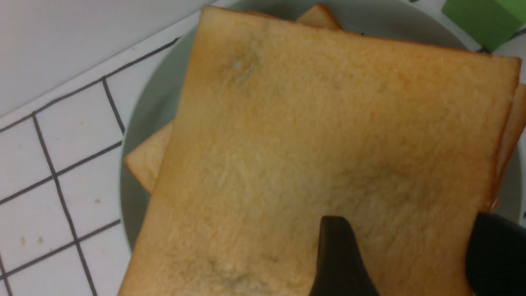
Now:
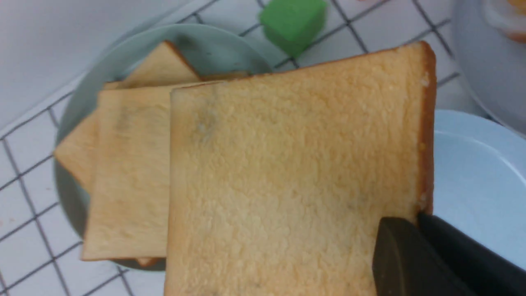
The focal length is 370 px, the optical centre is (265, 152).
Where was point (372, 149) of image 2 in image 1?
moved
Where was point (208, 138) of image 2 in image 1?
moved
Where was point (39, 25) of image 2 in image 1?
out of view
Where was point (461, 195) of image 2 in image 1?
out of view
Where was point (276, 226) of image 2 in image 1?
moved
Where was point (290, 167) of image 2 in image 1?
moved
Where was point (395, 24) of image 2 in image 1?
out of view
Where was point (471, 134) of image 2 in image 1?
out of view
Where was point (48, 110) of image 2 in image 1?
[96, 84]
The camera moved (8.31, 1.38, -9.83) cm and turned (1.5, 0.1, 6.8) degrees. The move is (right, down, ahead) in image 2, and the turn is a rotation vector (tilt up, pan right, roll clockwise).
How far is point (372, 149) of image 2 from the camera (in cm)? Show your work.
Same point in image 1: it moved, so can't triangulate
Depth ≈ 11.1 cm
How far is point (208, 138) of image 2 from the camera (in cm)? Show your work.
Same point in image 1: it moved, so can't triangulate
Depth ≈ 13.4 cm
